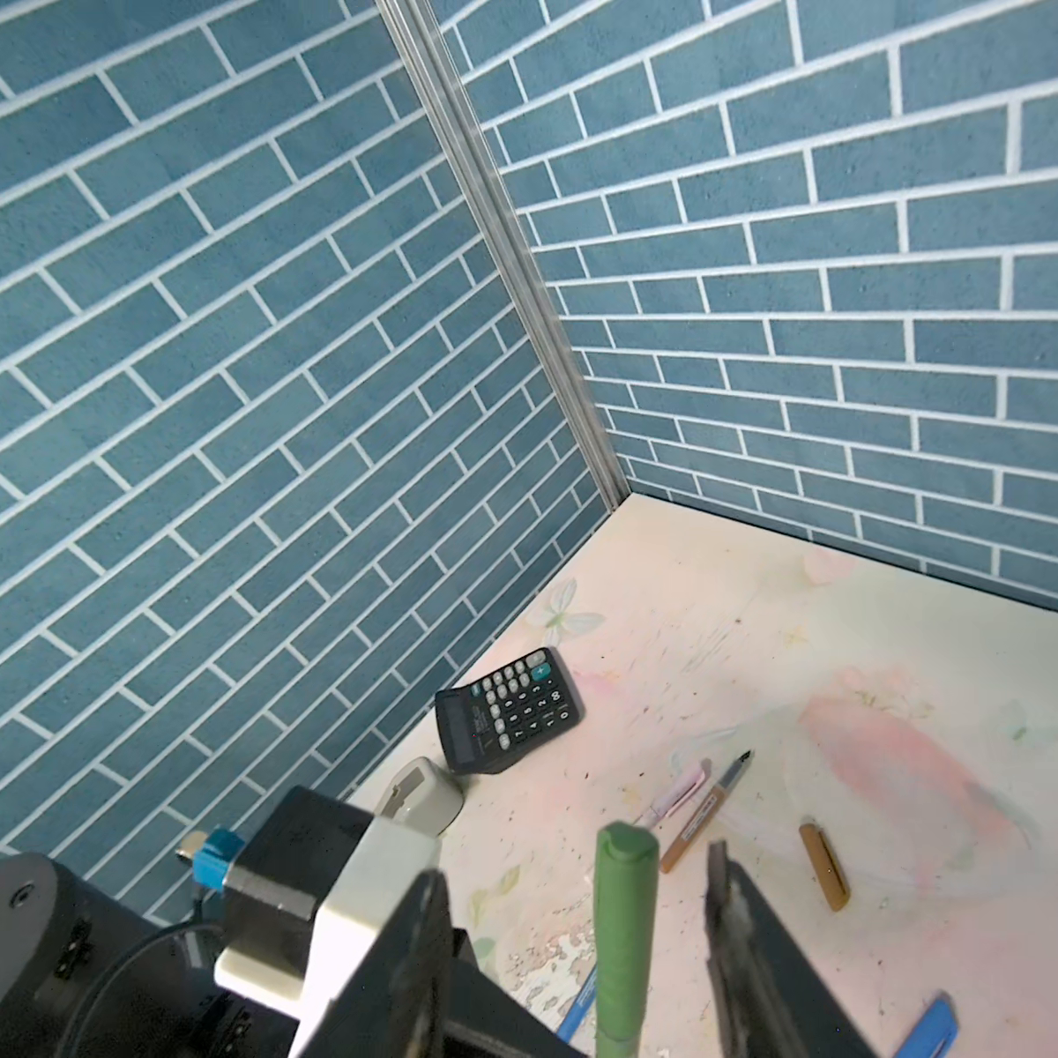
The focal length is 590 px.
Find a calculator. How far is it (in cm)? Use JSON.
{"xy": [511, 711], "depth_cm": 65.9}
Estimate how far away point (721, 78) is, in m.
0.428
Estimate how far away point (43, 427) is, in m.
0.490
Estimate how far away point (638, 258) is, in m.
0.595
